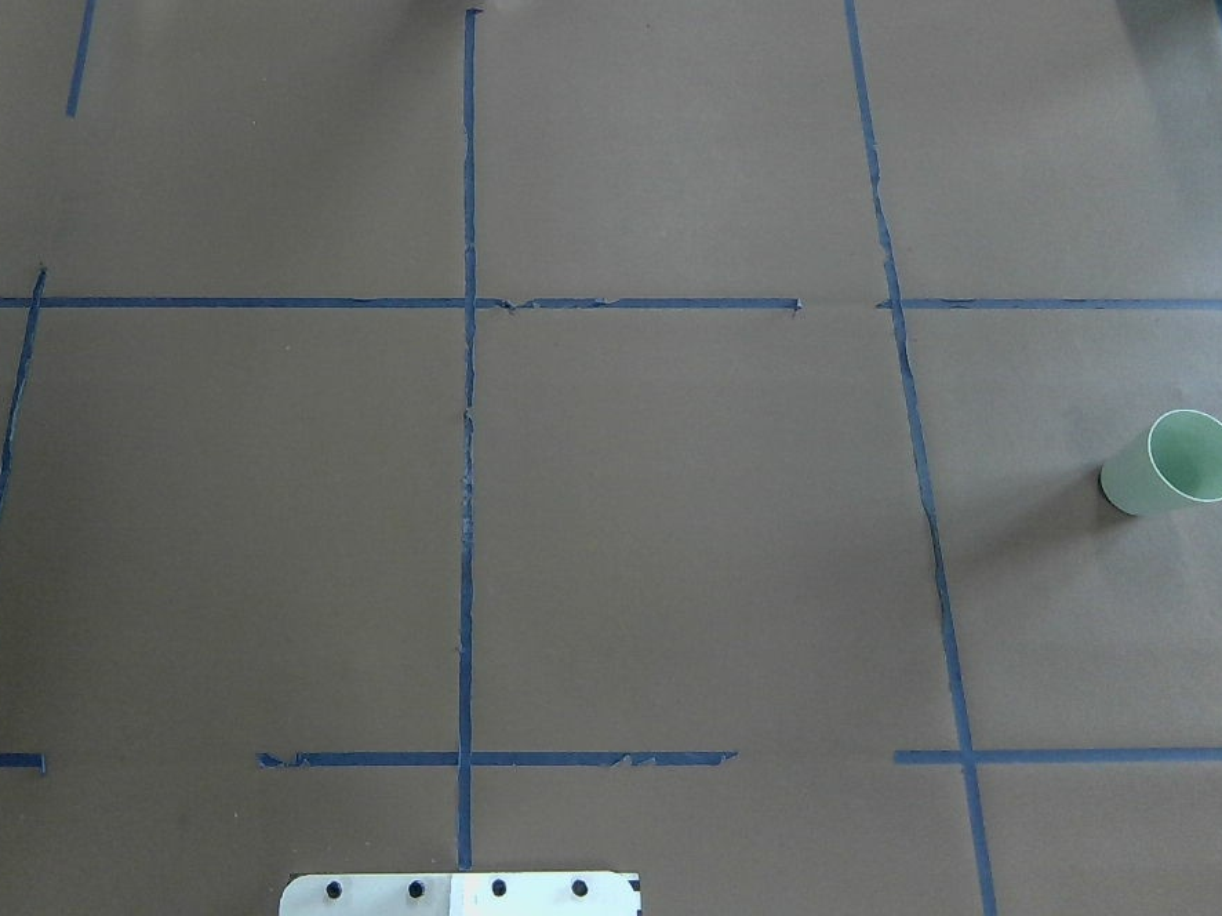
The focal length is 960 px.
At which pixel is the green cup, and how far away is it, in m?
(1188, 454), 0.807 m
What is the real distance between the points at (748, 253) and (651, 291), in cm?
10.7
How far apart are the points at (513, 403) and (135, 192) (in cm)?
42.6
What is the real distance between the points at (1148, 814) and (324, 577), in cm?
67.3
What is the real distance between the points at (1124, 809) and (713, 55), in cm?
77.0
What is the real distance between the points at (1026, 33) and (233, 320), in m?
0.87
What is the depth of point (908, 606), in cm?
79.9
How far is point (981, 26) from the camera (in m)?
1.02
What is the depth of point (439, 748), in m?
0.76
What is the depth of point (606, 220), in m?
0.93
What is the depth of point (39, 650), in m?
0.79
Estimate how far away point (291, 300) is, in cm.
89.8
